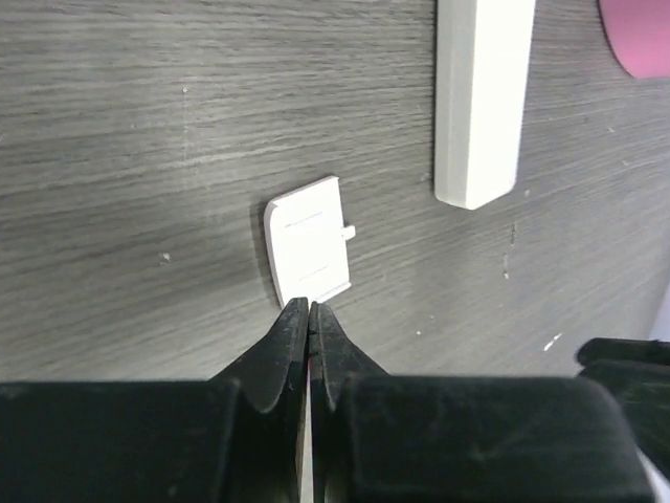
Operator: What lateral correction lines the TCP up with the small white battery cover at <310, 250>, in cm? Format: JSON Positive means left.
Robot: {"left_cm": -0.2}
Operator: How far must the jaws travel forward to reach the level of the small white battery cover at <310, 250>, in cm? Format: JSON
Robot: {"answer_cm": 3.1}
